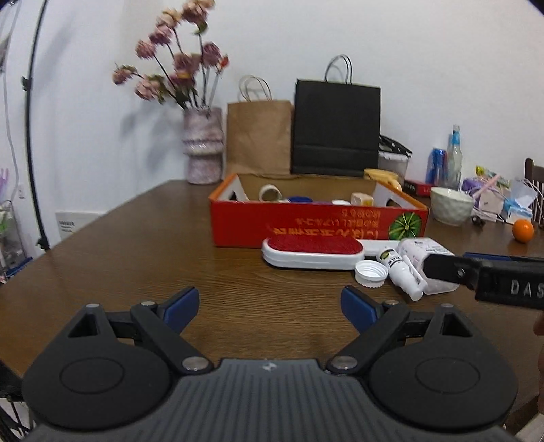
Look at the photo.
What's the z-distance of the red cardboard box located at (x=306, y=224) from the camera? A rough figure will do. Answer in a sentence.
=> It's roughly 345 millimetres from the lens.
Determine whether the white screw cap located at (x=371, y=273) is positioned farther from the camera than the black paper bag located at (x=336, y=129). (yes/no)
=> No
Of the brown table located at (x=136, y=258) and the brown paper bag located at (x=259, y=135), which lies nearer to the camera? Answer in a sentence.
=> The brown table is nearer the lens.
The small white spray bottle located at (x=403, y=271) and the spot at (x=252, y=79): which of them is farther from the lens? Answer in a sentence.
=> That would be the spot at (x=252, y=79).
